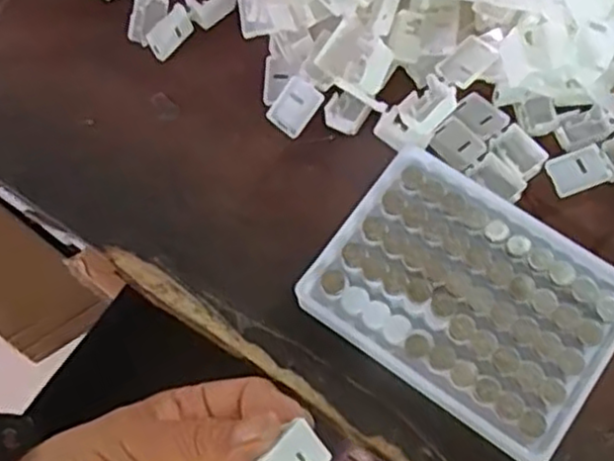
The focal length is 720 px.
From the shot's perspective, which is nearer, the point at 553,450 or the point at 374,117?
the point at 553,450

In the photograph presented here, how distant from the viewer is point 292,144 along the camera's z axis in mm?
375

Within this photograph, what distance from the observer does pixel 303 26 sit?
1.200ft

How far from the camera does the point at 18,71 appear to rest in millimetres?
398

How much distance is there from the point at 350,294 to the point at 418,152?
0.078m

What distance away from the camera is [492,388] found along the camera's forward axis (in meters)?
0.303

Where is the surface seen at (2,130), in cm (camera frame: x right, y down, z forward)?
(-16.2, -5.3, 38.9)

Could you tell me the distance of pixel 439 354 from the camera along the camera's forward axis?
12.21 inches

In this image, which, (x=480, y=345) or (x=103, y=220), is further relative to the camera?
(x=103, y=220)

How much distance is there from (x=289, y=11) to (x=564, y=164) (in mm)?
157

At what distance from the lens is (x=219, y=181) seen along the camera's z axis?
36.9 centimetres

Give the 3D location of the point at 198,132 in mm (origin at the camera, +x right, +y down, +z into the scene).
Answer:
(-57, -52, 381)

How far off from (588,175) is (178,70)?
0.223 metres

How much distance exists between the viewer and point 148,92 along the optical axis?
38.9 centimetres

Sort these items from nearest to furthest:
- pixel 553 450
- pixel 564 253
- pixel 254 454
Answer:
1. pixel 254 454
2. pixel 553 450
3. pixel 564 253

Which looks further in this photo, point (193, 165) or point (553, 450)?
point (193, 165)

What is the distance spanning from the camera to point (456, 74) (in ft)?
1.140

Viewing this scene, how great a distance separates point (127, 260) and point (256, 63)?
0.123 meters

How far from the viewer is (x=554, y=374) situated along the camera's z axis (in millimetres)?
308

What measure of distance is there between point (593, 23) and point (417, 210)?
0.115m

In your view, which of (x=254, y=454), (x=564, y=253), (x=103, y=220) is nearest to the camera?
(x=254, y=454)

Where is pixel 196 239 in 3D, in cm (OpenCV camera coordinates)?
(-5.5, 0.5, 35.8)

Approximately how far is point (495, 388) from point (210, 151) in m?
0.184
